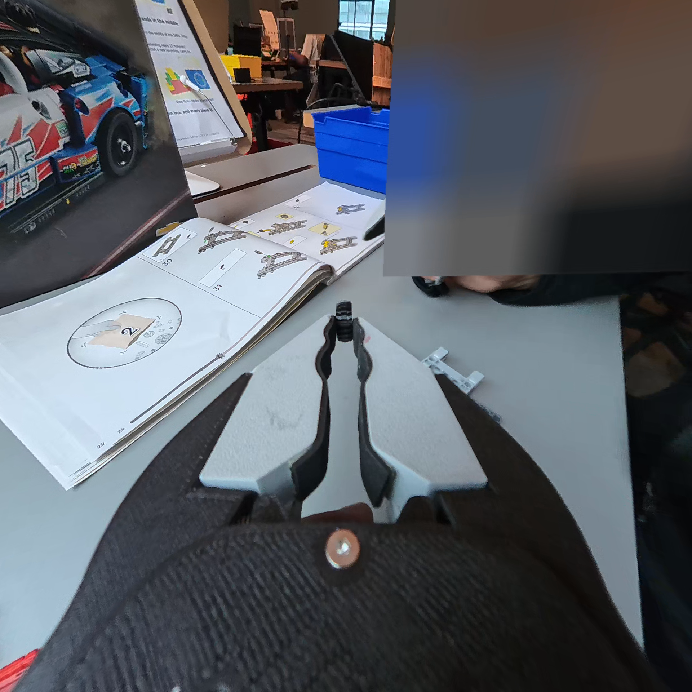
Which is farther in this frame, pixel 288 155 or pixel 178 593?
pixel 288 155

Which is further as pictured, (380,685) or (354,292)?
(354,292)

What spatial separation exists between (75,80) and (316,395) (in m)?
0.35

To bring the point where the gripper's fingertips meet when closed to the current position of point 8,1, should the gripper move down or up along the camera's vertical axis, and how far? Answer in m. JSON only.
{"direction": "up", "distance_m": 0.218}

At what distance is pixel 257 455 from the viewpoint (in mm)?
70

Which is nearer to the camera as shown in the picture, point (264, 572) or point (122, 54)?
point (264, 572)

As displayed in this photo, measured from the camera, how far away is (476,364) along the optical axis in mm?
247

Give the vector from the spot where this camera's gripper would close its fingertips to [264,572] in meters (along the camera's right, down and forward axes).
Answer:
(-0.013, 0.052, -0.105)

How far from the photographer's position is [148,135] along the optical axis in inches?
11.32

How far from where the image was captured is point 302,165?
25.60 inches

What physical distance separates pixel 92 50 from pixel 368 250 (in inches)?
11.63

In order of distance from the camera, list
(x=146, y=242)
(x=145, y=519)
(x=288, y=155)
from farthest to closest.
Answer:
(x=288, y=155), (x=146, y=242), (x=145, y=519)

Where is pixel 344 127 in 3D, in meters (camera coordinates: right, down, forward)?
(-0.003, -0.381, 0.505)

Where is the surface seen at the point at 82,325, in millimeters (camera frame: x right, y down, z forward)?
(-226, -17, 249)

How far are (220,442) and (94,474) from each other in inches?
6.17

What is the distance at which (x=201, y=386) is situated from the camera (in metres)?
0.22

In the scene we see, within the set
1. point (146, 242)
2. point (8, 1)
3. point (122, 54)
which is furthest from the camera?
point (146, 242)

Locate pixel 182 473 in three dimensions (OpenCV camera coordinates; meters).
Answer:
(-0.037, 0.029, 0.065)

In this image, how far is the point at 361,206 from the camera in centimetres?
48.7

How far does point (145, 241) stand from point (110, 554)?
366 mm

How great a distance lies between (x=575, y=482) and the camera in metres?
0.18

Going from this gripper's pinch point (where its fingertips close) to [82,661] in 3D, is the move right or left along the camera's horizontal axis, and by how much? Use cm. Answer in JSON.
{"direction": "left", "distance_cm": 3.5}

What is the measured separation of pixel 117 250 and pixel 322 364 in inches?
13.10

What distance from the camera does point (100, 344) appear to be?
23.5 cm

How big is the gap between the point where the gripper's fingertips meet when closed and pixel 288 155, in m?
0.74

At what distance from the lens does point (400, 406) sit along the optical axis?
3.26 inches

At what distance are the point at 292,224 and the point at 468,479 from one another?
1.372 ft
